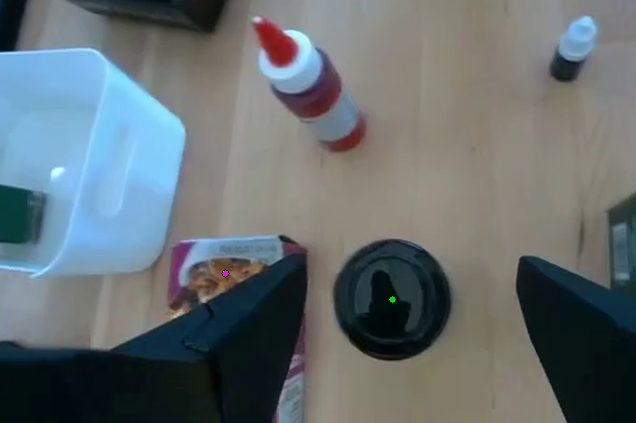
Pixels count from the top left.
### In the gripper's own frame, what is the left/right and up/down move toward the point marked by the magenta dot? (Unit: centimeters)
left: 10, then down: 6

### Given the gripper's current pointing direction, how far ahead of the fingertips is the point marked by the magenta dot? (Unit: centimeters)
11

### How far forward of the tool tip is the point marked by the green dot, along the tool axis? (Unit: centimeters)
3

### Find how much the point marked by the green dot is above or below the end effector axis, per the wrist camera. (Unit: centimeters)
down: 3

